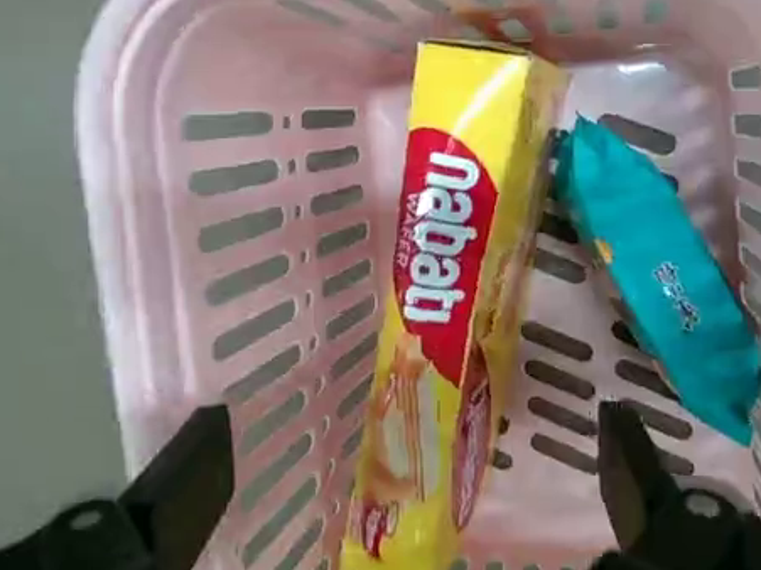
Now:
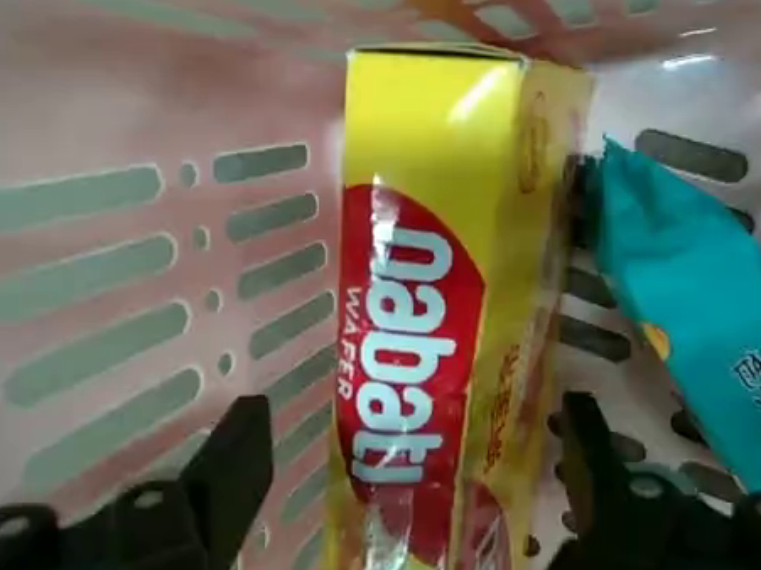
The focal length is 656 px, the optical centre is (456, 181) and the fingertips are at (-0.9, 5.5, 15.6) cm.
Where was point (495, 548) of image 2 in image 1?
[481, 403]
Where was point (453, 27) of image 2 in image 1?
[477, 31]
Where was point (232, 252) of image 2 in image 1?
[309, 178]
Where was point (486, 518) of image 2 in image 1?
[478, 378]
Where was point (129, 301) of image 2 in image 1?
[253, 200]
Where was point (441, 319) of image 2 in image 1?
[469, 215]
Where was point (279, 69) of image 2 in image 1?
[351, 57]
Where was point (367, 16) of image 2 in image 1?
[425, 23]
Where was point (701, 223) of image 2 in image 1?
[638, 173]
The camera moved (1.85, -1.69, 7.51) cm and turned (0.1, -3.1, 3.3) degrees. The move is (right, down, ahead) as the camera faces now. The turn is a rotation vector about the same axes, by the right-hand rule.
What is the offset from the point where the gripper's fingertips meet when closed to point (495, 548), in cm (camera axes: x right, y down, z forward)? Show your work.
In image 1: (481, 403)
Lens distortion: small
Corrected for the turn = (481, 403) rotated by (-0.1, 3.1, -3.3) degrees = (530, 402)
Disparity in y = 402 − 548 = -146 px
Pixels from centre = 402 − 181 = 221 px
Depth = (focal length × move down − pixels from centre × move ahead) ÷ disparity = (656 × (-1.69) − 221 × 7.51) ÷ (-146) = (-1108.64 − 1659.71) ÷ (-146) = -2768.35 ÷ (-146) = 19.0 cm
Right of the camera ≈ 1.1 cm
Down from the camera ≈ 10.8 cm
From the fingertips = (right, down, depth) − fingertips = (1.1, 10.8, 19.0) − (-0.9, 5.5, 15.6) = (2.0, 5.3, 3.4) cm
Between the fingers? no
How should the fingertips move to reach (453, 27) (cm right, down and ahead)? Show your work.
In image 1: (477, 31)
Lens distortion: small
Corrected for the turn = (477, 31) rotated by (-0.1, 3.1, -3.3) degrees = (504, 30)
Disparity in x = 504 − 453 = 51 px
Pixels from centre = 504 − 456 = 48 px
Depth = (focal length × move right − pixels from centre × move ahead) ÷ disparity = (656 × 1.85 − 48 × 7.51) ÷ 51 = (1213.6 − 360.48) ÷ 51 = 853.12 ÷ 51 = 16.7 cm
Right of the camera = (x − centre x) × depth ÷ focal length = (453 − 456) × 16.7 ÷ 656 = -0.1 cm
Down from the camera = (y − centre y) × depth ÷ focal length = (27 − 181) × 16.7 ÷ 656 = -3.9 cm
From the fingertips = (right, down, depth) − fingertips = (-0.1, -3.9, 16.7) − (-0.9, 5.5, 15.6) = (0.8, -9.4, 1.1) cm
Between the fingers? no
